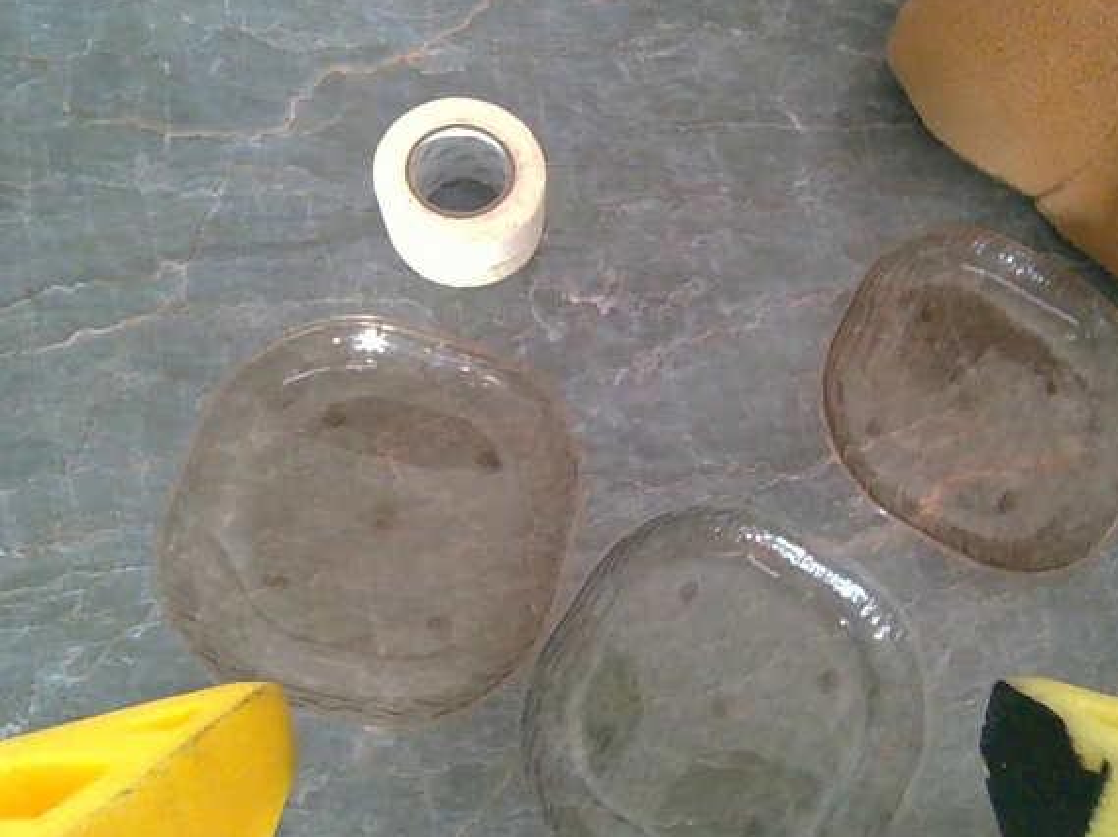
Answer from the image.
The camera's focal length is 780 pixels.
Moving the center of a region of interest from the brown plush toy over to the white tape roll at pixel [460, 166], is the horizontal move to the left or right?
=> left
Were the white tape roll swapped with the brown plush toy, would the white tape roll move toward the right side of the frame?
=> yes
